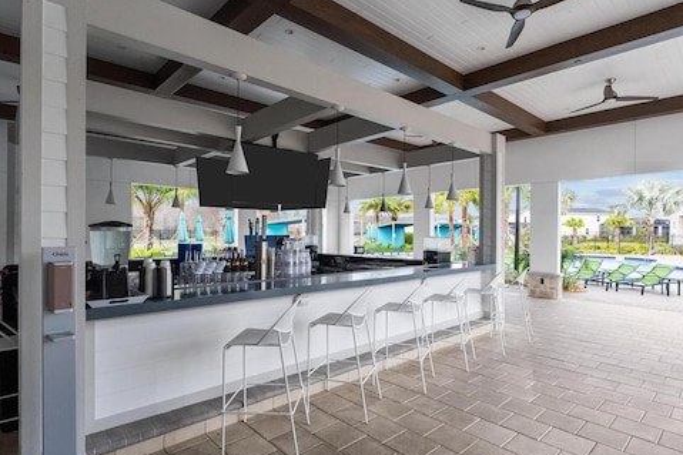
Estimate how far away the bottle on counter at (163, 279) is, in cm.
263.1
